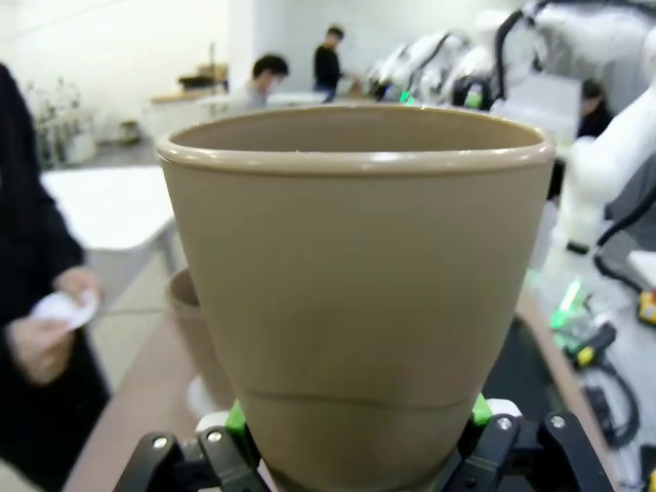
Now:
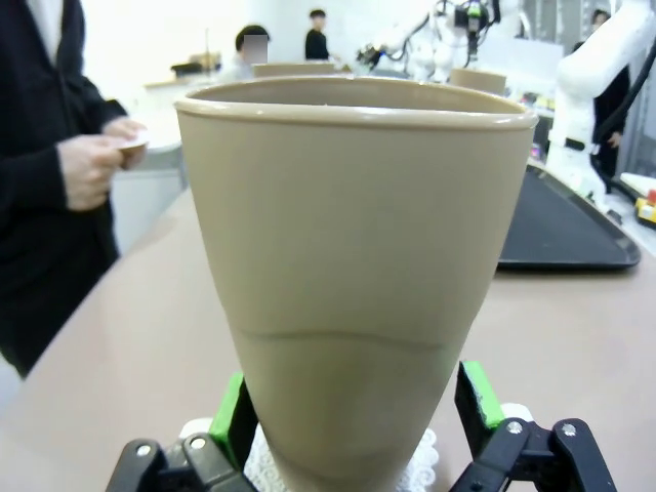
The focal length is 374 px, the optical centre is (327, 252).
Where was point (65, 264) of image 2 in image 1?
[37, 417]
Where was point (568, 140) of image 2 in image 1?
[571, 242]
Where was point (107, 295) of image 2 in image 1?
out of view
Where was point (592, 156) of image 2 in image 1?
[596, 257]
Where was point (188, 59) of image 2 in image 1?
[194, 71]
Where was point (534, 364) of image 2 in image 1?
out of view
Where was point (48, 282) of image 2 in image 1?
[26, 431]
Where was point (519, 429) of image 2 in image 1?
on the gripper
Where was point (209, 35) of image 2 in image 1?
[217, 49]
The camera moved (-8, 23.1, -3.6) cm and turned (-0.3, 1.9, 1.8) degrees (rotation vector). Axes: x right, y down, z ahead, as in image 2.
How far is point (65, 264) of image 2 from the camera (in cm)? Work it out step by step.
Match in image 1: (37, 417)
Lens distortion: too large to triangulate
Depth by eye ~ 40.2 cm
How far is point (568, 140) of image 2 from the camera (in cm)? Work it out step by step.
Match in image 1: (571, 242)
Lens distortion: too large to triangulate
Depth by eye ~ 74.3 cm
